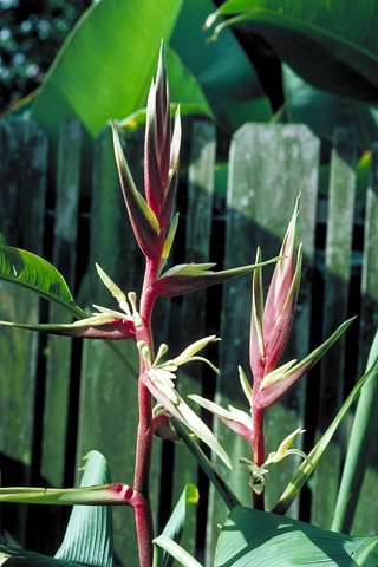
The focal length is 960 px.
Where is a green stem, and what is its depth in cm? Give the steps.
Location: (207, 467)
Edge pixels: (171, 417), (234, 507)
Apparent size = sqrt((234 - 171)^2 + (507 - 417)^2) = 110 px
Actual size ≈ 9.6 cm
Depth = focal length * actual size / apparent size = 960 * 9.6 / 110 = 83.8 cm
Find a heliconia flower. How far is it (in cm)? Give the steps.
Location: (155, 169)
Edge pixels: (148, 256), (162, 44)
Apparent size = sqrt((162 - 148)^2 + (256 - 44)^2) = 212 px
Actual size ≈ 17.9 cm
Depth = focal length * actual size / apparent size = 960 * 17.9 / 212 = 81.1 cm
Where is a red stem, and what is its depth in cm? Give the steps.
Location: (258, 451)
Edge pixels: (258, 408), (258, 509)
Apparent size = 509 - 408 = 101 px
Actual size ≈ 8.9 cm
Depth = focal length * actual size / apparent size = 960 * 8.9 / 101 = 84.6 cm
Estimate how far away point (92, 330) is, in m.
0.811
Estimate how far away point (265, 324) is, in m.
0.851
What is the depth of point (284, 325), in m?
0.830
